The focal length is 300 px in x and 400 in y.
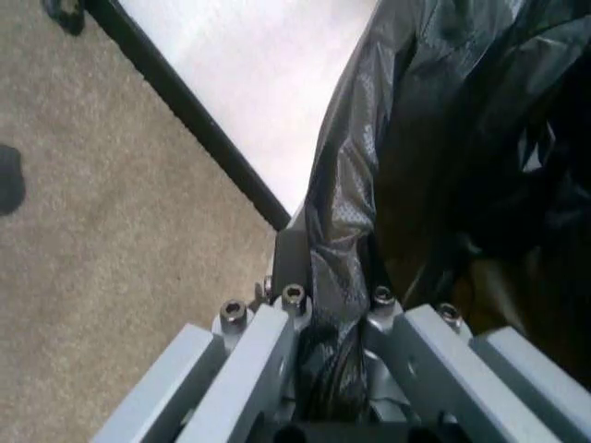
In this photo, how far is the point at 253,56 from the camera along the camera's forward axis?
1.336ft

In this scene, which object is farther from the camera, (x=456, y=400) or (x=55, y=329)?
(x=55, y=329)

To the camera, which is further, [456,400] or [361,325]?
[361,325]

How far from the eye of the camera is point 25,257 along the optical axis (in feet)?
1.058

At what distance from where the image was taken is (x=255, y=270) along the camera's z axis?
598mm

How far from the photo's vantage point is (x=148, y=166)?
450 mm

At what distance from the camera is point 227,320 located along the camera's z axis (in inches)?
3.52

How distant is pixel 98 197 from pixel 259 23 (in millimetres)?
269

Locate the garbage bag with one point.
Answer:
[443,138]

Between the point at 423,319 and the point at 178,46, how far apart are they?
449 millimetres

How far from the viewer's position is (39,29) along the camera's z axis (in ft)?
1.190

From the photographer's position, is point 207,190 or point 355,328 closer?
point 355,328

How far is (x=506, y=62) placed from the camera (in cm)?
14.4

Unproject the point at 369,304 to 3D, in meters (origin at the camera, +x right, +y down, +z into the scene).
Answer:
(0.024, 0.019, 0.095)

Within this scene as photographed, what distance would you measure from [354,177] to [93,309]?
38.7 cm

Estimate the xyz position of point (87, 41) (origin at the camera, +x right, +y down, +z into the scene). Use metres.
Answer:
(-0.282, -0.186, 0.404)

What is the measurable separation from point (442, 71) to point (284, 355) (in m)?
0.117

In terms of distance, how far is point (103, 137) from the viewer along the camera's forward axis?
405 mm
